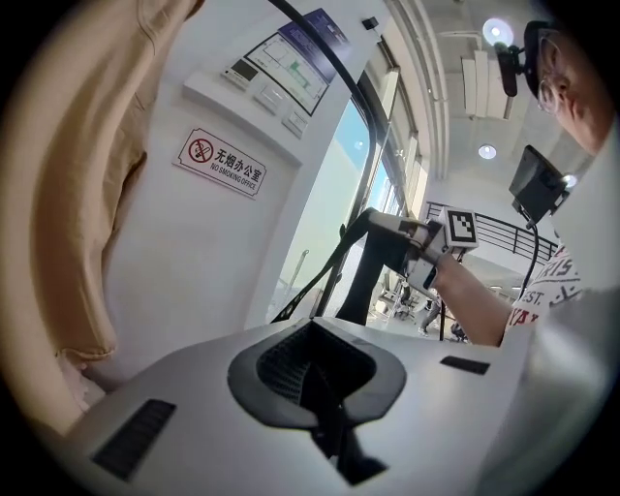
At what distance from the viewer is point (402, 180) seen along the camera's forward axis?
7.362 feet

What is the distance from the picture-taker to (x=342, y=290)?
196.1cm

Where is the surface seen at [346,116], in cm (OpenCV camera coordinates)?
(32.7, -123.4, 107.6)

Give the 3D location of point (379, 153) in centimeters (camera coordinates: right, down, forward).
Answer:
(77.3, -108.2, 140.9)

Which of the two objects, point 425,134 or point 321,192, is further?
point 425,134

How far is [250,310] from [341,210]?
1.195 m

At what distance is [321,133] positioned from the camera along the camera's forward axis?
49.0 cm

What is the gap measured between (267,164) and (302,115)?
21.6cm

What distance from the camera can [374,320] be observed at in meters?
2.829

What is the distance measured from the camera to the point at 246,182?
408 mm

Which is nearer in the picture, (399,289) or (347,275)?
(347,275)

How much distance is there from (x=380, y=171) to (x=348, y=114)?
0.938m

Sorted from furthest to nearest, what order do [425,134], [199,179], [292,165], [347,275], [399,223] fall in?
[425,134], [347,275], [292,165], [199,179], [399,223]

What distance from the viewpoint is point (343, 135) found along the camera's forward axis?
44.09 inches

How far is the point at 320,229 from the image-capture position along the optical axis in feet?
4.129

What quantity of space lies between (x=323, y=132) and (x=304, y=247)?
2.757 ft

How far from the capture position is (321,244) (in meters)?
1.332

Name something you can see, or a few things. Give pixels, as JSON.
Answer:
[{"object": "strap", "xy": [361, 277]}]
